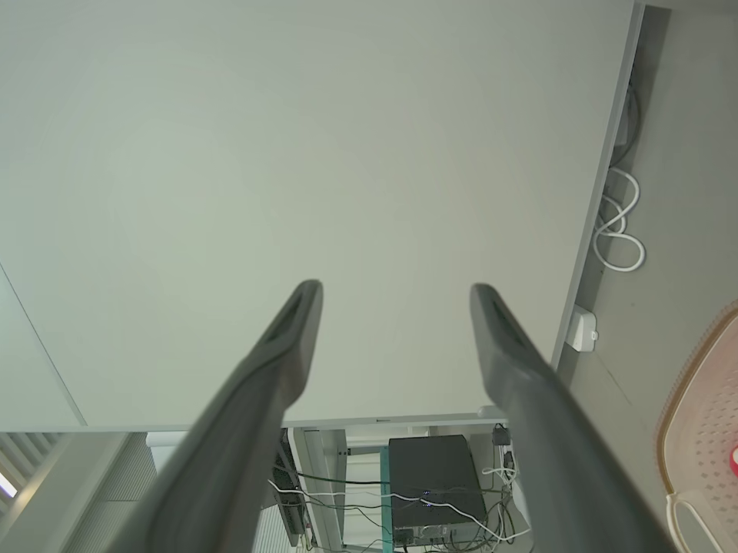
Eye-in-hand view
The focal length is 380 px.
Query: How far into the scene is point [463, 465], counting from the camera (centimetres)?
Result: 203.5 cm
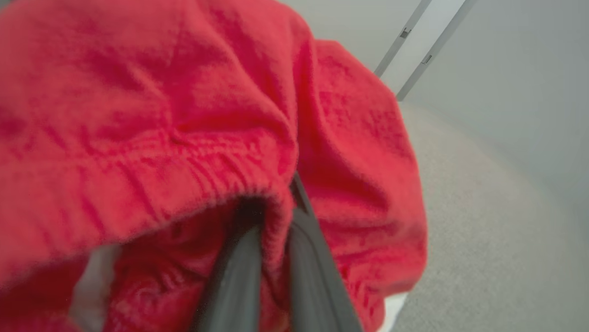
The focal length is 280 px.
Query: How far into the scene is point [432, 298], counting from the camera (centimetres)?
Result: 19.0 cm
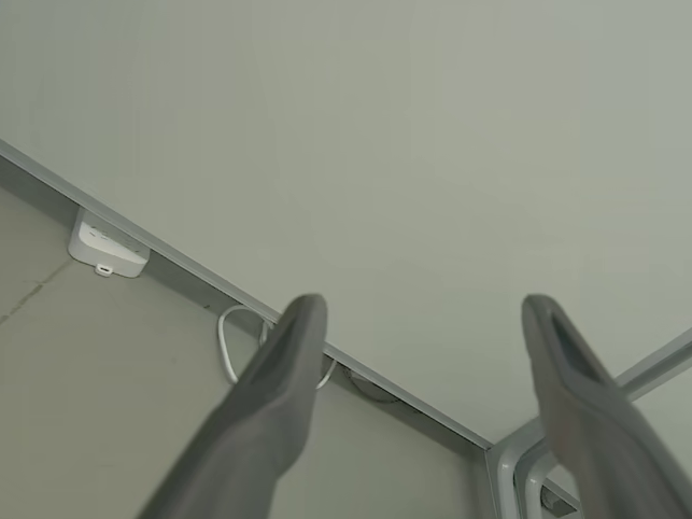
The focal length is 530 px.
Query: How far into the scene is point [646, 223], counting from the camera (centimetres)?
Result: 65.0 cm
